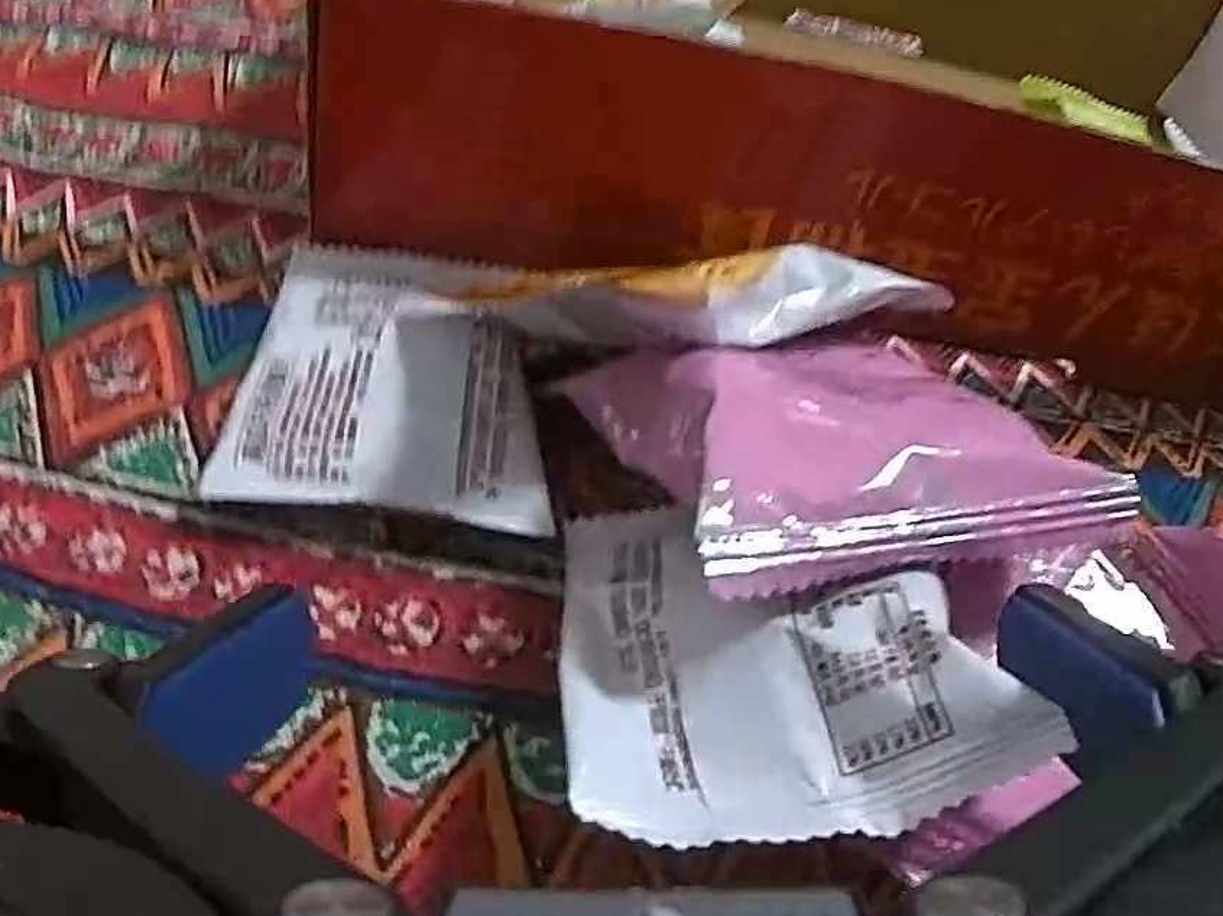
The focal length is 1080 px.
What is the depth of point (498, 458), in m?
0.188
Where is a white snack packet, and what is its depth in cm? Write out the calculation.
Position in the image: (814, 713)
Endpoints: (562, 684), (985, 660)
Apparent span = √((985 - 562)² + (684 - 660)²) = 424 px
Real span ≈ 5.6 cm
Depth = focal length × real span / apparent span = 1080 × 5.6 / 424 = 14.3 cm
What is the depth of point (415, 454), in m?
0.184
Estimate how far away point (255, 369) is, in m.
0.196
